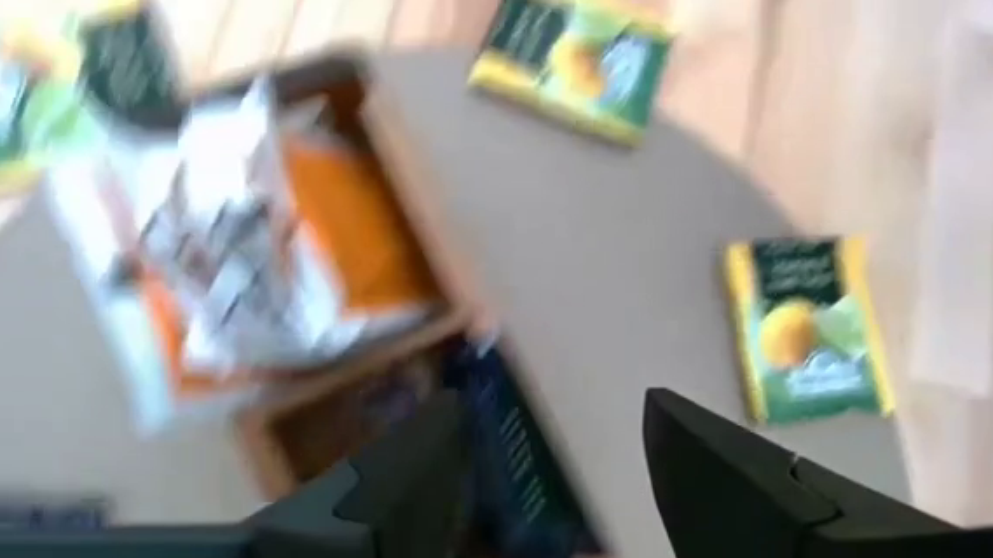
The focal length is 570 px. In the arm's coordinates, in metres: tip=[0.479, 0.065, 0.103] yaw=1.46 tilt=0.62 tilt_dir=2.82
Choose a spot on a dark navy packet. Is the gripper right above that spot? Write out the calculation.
Dark navy packet: at (513, 457)
Where the gripper would land: (528, 426)
Gap right in the picture ~ -0.003 m
Gap up in the picture ~ -0.007 m
Picture right, in the arm's axes = (cos(yaw), sin(yaw)) = (cos(1.46), sin(1.46)) = (0.111, 0.994)
Picture up, in the arm's axes = (-sin(yaw), cos(yaw)) = (-0.994, 0.111)
Move = gap right * picture right + gap up * picture up = -0.003 * (0.111, 0.994) + (-0.007) * (-0.994, 0.111) = (0.007, -0.004) m
Target = tip + move = (0.479, 0.065) + (0.007, -0.004) = (0.486, 0.061) m
Length of the move = sqrt(0.007**2 + (-0.004)**2) = 0.008 m
Lined up (within 0.02 m)? 0.008 < 0.02, so yes
